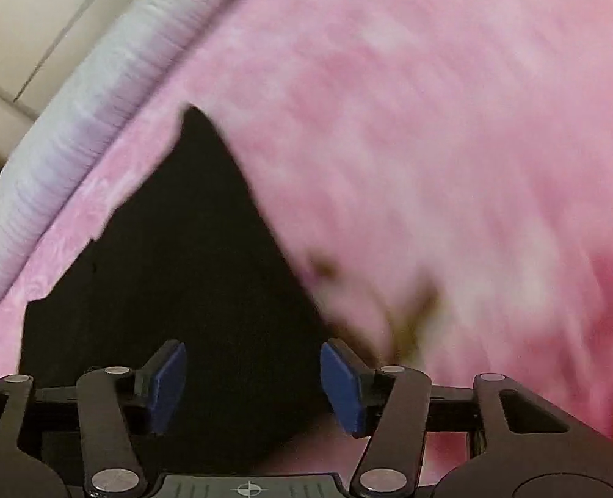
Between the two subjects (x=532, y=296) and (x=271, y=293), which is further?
(x=271, y=293)

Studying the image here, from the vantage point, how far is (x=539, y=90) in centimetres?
18.8

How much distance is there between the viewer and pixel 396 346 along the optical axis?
17.8cm

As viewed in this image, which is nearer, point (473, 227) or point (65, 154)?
point (473, 227)

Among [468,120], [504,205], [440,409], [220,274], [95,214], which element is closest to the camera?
[440,409]

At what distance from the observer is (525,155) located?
0.585 feet

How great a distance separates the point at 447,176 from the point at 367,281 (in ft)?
0.201

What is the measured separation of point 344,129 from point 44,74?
2.092 m

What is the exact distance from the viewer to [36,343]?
48.7 cm

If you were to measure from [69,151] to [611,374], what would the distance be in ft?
2.699

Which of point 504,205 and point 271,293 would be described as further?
point 271,293

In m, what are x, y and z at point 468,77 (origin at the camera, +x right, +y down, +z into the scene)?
(0.091, -0.092, 0.227)

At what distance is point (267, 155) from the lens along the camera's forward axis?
13.29 inches

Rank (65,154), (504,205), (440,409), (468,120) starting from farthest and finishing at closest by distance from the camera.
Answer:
(65,154), (468,120), (504,205), (440,409)

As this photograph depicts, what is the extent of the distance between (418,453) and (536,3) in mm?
256

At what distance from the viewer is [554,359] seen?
0.132 meters

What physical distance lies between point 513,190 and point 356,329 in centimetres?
8.9

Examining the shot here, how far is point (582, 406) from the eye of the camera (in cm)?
11.9

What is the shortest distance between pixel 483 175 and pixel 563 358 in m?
0.090

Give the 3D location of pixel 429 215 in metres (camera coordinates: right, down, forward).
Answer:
(0.056, -0.015, 0.201)

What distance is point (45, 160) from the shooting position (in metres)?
0.726

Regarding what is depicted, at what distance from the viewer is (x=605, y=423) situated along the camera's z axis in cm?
11.1

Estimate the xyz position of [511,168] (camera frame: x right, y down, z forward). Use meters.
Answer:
(0.089, -0.034, 0.181)
